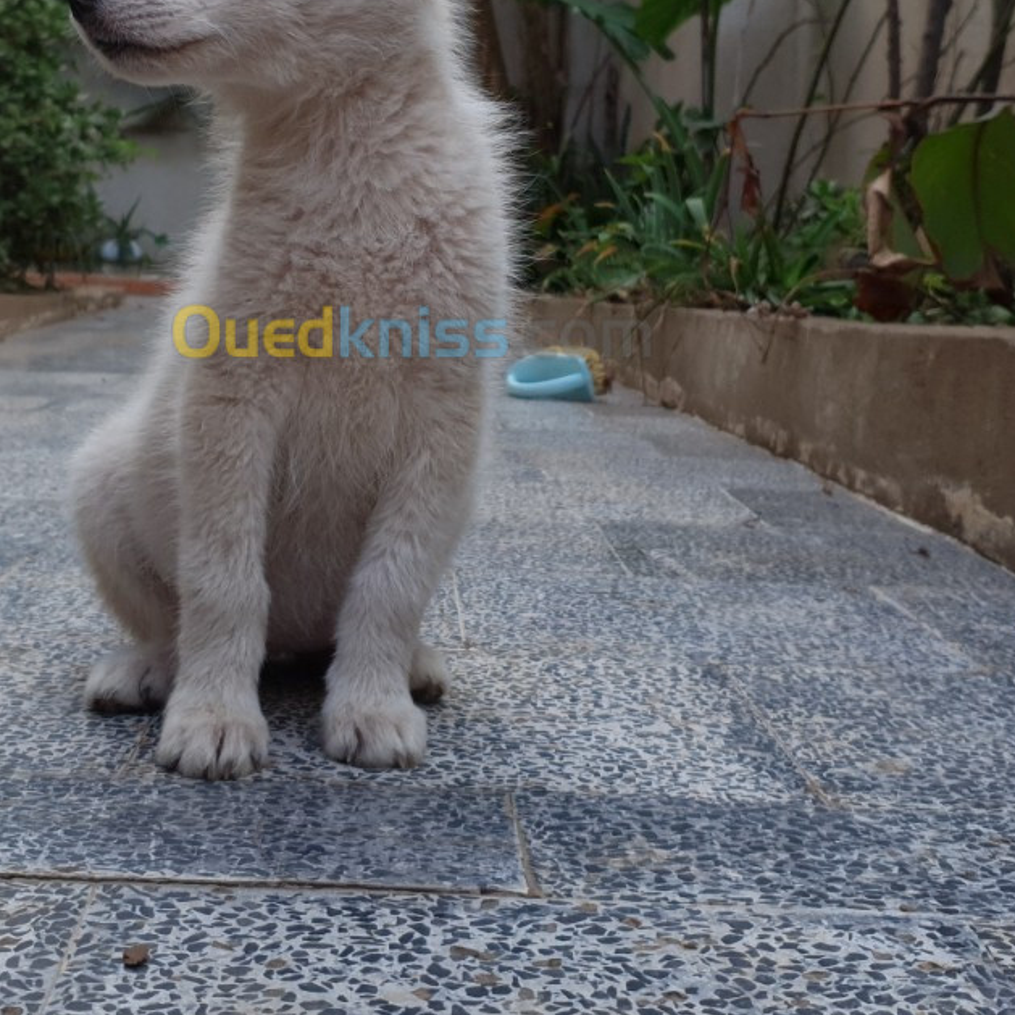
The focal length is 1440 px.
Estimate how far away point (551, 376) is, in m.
1.73
